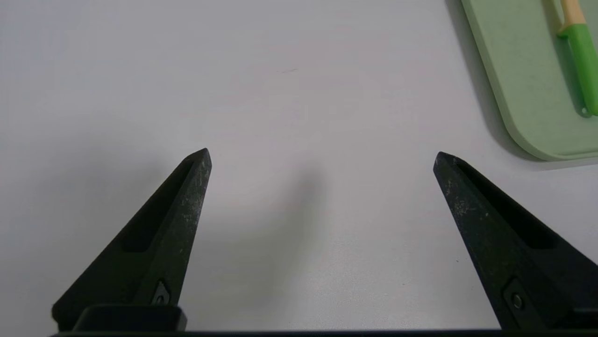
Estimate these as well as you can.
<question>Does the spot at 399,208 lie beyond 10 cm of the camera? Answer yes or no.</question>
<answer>yes</answer>
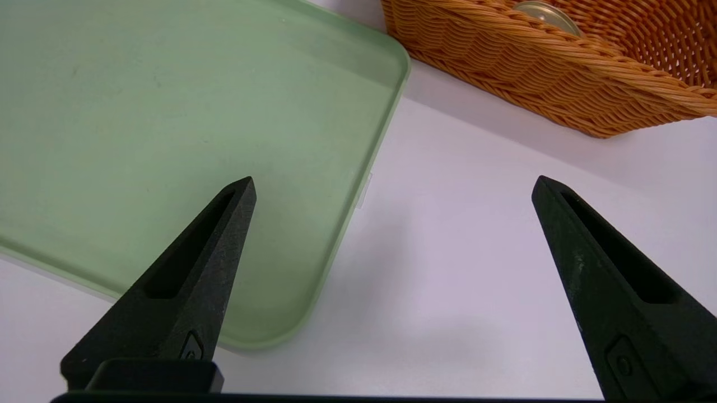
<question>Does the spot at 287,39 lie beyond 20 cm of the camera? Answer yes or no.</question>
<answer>yes</answer>
